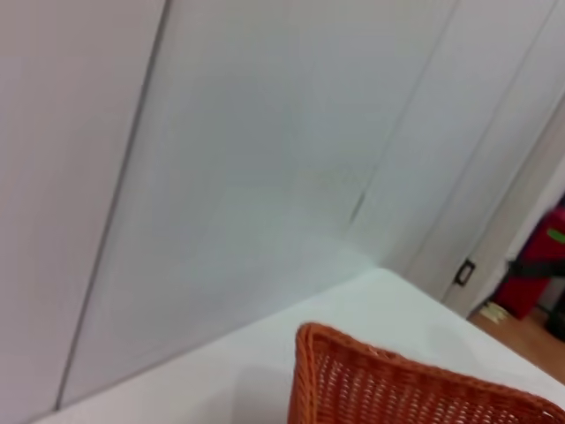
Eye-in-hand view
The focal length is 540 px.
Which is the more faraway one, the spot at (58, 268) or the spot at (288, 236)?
spot at (288, 236)

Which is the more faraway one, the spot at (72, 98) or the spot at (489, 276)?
spot at (489, 276)

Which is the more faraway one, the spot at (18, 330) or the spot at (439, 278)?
spot at (439, 278)

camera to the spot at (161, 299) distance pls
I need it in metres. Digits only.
0.474

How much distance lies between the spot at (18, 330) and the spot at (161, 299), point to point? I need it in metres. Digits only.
0.130

